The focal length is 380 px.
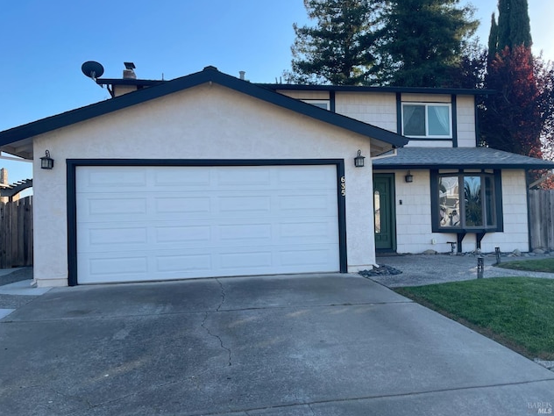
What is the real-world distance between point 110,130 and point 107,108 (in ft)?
1.46

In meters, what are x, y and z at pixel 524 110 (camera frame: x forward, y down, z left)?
(15.55, -3.97, -10.07)

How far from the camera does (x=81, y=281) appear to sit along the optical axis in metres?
7.44

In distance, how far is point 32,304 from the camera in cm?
618

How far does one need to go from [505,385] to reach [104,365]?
3.88 meters

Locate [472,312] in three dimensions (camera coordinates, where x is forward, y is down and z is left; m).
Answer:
(5.51, 1.51, -2.81)

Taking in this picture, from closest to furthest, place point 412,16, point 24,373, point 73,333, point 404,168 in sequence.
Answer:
point 24,373
point 73,333
point 404,168
point 412,16

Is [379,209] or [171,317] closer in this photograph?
[171,317]

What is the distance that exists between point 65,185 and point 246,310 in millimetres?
4421

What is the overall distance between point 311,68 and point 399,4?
6252 mm

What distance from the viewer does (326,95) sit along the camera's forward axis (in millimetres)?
12457

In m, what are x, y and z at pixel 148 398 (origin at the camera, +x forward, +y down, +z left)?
(3.27, 1.62, 1.09)

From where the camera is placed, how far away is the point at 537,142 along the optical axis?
52.6ft

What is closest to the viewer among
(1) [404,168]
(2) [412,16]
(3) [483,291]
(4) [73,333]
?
(4) [73,333]

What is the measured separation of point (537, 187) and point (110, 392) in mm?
20957

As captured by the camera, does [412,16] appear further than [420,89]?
Yes

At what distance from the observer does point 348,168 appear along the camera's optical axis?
8.29 metres

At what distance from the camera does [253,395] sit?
10.9 ft

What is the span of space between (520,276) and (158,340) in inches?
279

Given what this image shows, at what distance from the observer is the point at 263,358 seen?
403 cm

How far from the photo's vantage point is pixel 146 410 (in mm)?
3092

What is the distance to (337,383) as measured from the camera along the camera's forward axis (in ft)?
11.5

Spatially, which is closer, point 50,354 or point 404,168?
point 50,354
